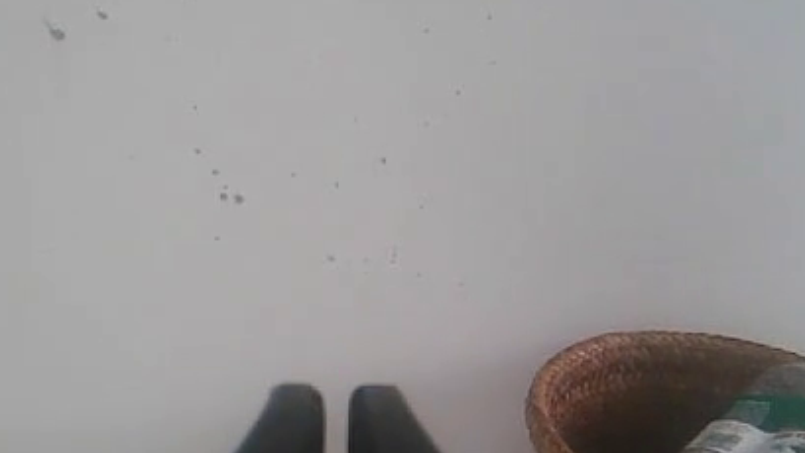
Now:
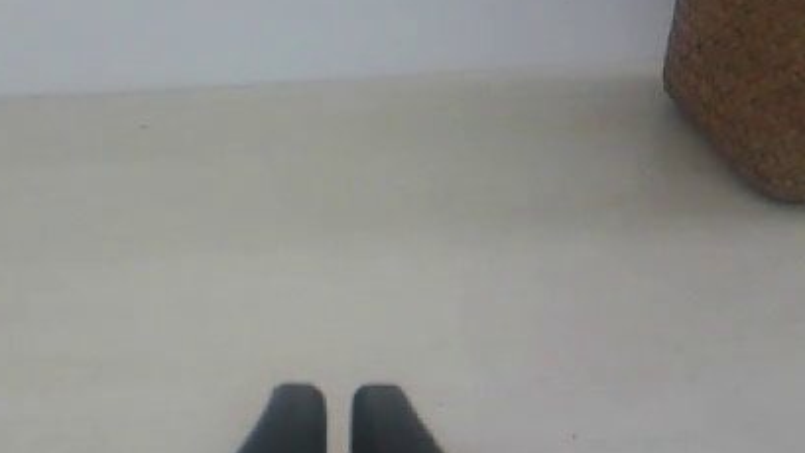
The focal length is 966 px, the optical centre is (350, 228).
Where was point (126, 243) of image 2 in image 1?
out of view
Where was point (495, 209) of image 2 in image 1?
out of view
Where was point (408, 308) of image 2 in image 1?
out of view
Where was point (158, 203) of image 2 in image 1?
out of view
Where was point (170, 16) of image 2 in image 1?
out of view
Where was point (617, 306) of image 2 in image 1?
out of view
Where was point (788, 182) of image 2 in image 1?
out of view
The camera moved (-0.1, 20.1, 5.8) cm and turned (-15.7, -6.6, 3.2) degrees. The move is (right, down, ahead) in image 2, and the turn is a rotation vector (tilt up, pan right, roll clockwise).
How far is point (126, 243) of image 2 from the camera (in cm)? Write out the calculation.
Match in image 1: out of view, so can't triangulate
Estimated depth ≈ 50.6 cm
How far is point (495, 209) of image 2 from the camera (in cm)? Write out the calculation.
Match in image 1: out of view, so can't triangulate
Estimated depth ≈ 52.3 cm
